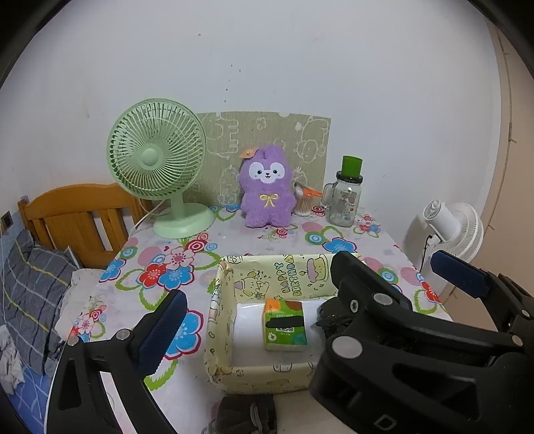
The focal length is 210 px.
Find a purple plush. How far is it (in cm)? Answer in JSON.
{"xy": [269, 201], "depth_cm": 49.3}
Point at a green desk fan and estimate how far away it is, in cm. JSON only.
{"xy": [156, 142], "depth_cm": 30.9}
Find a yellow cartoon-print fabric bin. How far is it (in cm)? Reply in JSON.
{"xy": [245, 279], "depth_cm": 27.5}
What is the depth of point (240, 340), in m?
0.25
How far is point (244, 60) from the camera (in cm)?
40.7
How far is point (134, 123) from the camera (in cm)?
28.2
